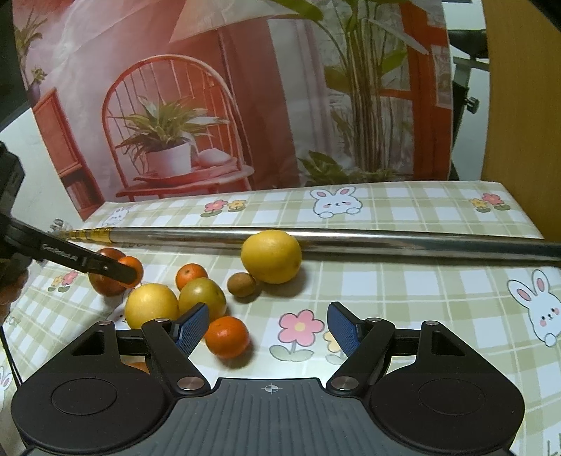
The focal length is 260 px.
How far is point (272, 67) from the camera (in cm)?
45.5
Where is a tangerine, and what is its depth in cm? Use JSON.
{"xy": [227, 335], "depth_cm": 20.2}
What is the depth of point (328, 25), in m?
0.374
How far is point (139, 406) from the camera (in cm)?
4.3
